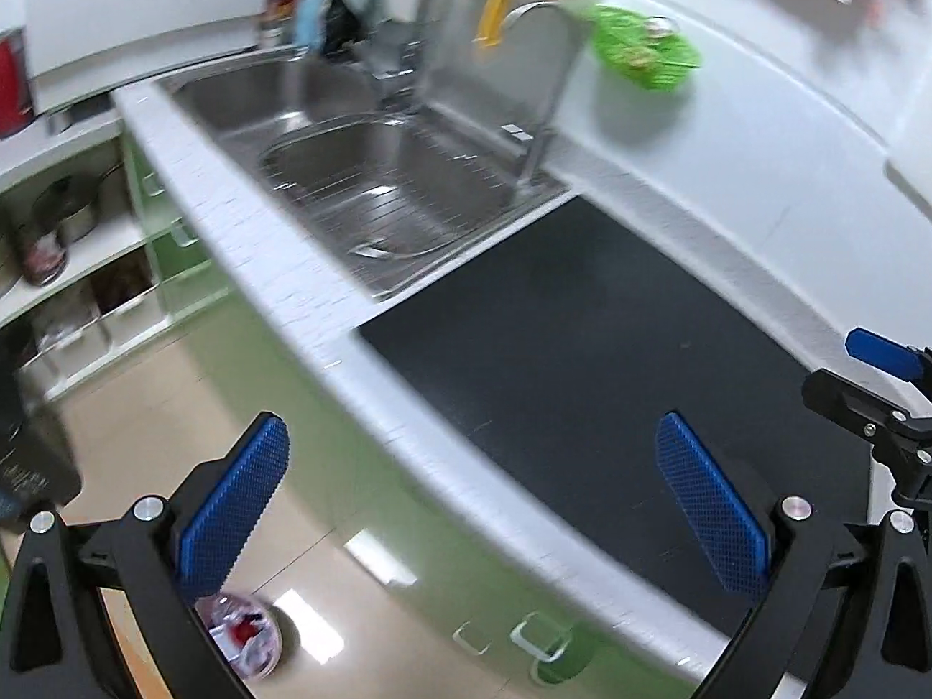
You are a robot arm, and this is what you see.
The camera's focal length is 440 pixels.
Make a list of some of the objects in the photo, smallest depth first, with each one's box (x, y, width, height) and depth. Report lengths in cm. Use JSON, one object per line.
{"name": "black counter mat", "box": [361, 199, 508, 435], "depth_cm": 43.2}
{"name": "green plastic basket", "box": [592, 6, 109, 85], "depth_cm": 46.7}
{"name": "chrome faucet", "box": [501, 1, 83, 188], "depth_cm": 61.5}
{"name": "stainless steel sink", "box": [165, 52, 399, 245], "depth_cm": 77.2}

